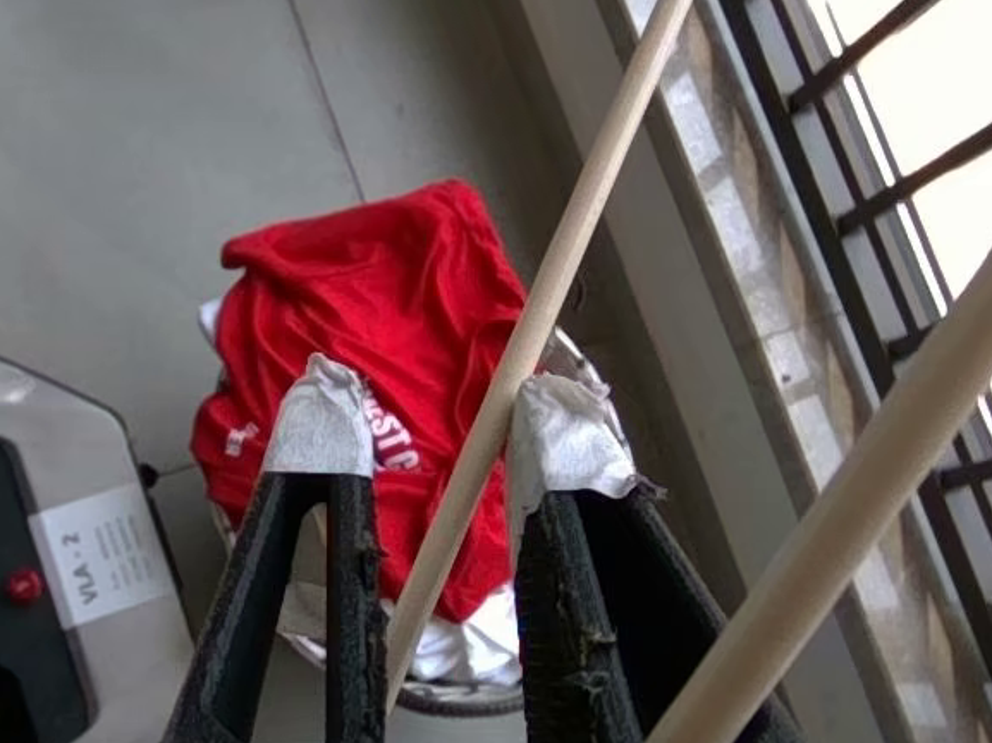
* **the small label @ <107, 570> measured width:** 10.0 centimetres
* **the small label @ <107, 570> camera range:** 97.2 centimetres
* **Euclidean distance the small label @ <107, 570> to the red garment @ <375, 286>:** 33.6 centimetres
